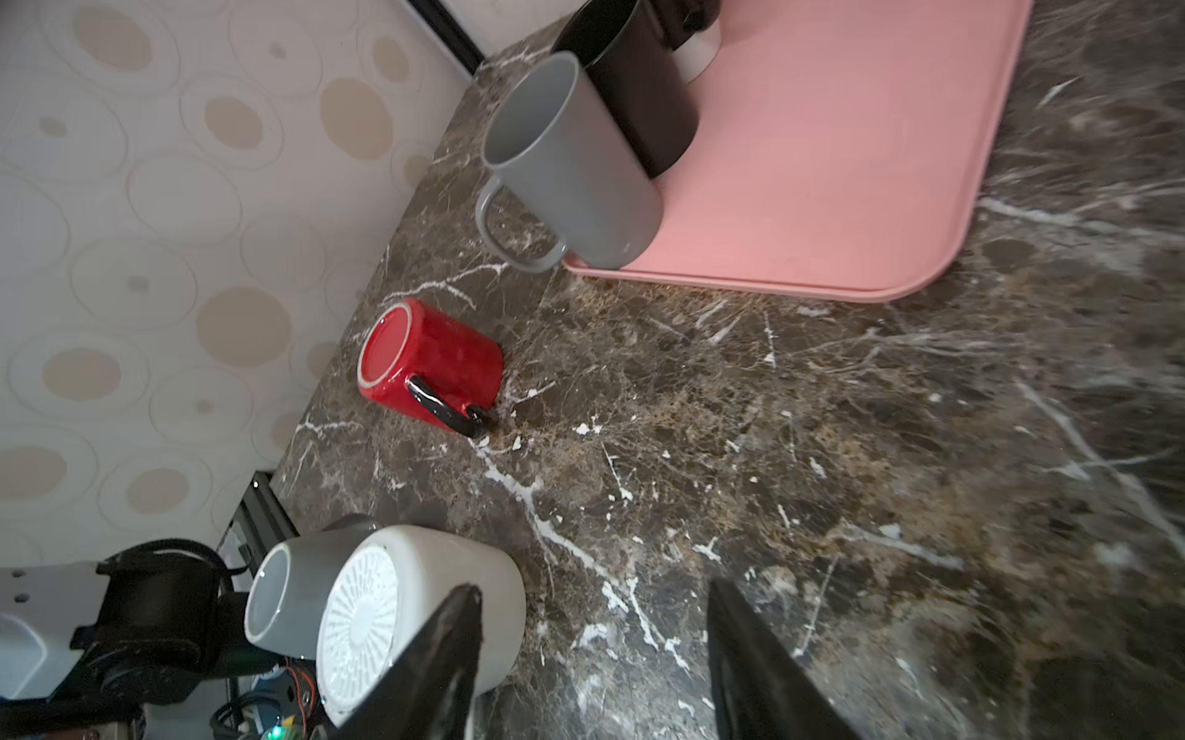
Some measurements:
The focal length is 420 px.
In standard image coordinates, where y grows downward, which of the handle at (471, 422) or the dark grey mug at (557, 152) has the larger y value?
the handle
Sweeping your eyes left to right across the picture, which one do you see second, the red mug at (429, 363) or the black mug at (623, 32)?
the black mug
